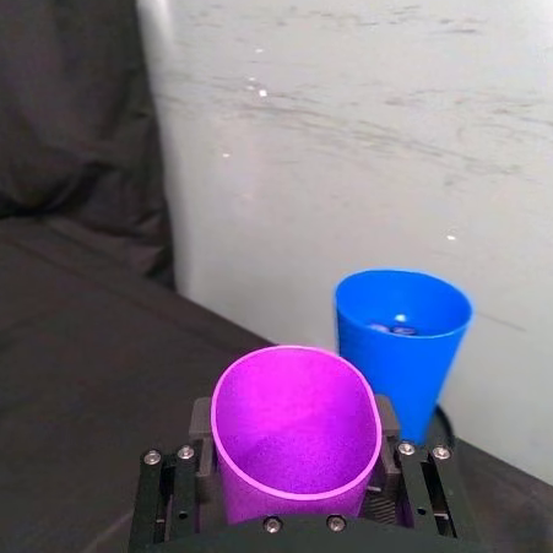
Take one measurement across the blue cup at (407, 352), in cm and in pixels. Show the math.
Actual size ≈ 5.1 cm
Endpoints: (338, 326), (447, 368)
Apparent size = √((447 − 338)² + (368 − 326)²) = 117 px
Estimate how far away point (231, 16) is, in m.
0.72
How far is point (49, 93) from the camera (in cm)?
66.9
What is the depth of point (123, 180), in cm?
76.4
